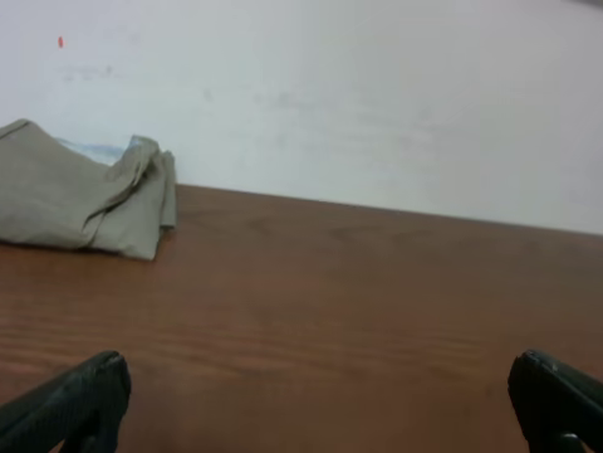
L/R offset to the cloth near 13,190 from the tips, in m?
left: 0.299 m
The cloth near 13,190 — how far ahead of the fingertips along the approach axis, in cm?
around 29.6 cm
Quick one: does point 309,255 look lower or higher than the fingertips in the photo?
higher
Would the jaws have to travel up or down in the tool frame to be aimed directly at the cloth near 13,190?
down
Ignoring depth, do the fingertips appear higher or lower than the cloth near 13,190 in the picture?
lower
